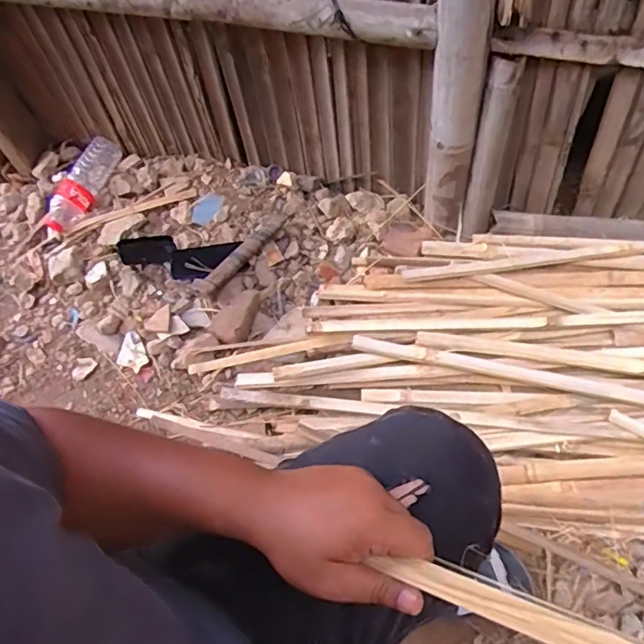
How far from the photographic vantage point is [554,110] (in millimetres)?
875

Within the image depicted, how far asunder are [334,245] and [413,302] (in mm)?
224

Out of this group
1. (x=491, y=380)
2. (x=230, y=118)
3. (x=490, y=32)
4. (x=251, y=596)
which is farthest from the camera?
(x=230, y=118)

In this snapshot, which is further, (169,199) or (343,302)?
(169,199)

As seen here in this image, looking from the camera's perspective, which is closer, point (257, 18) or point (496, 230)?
point (257, 18)

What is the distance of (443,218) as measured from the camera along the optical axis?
102.2cm

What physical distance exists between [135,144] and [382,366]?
0.778 meters

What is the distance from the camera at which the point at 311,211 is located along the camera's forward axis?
3.676 feet

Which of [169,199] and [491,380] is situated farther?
[169,199]

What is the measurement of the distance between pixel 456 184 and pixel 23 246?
3.148 feet

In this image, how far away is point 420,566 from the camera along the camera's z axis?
359 millimetres

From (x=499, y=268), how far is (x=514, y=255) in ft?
0.141

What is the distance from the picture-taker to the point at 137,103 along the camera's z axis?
115.4 cm

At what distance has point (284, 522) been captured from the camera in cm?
36.6

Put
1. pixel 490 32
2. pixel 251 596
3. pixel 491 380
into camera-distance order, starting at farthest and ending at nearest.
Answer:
pixel 491 380, pixel 490 32, pixel 251 596

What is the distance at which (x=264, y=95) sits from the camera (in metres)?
1.040

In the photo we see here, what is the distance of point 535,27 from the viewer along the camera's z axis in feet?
2.534

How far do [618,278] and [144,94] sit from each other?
0.985m

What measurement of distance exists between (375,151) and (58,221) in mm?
704

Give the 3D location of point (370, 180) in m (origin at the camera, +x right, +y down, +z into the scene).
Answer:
(0.098, -0.283, 1.087)

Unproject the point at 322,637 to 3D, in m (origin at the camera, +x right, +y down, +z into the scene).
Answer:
(0.000, 0.250, 0.431)

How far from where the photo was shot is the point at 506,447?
83.4 centimetres

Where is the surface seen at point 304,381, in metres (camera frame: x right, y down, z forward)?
(-0.030, 0.100, 0.913)
